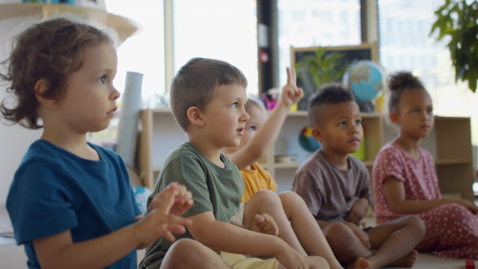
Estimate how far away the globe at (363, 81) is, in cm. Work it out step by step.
Edge pixels: (363, 60), (363, 101)
Physical size ~ 27.6 cm
Size in the image = 101 - 60 = 41 px
Focal length ~ 480 px
Distance from the camera = focal length * physical size / size in the image = 480 * 27.6 / 41 = 323.1 cm
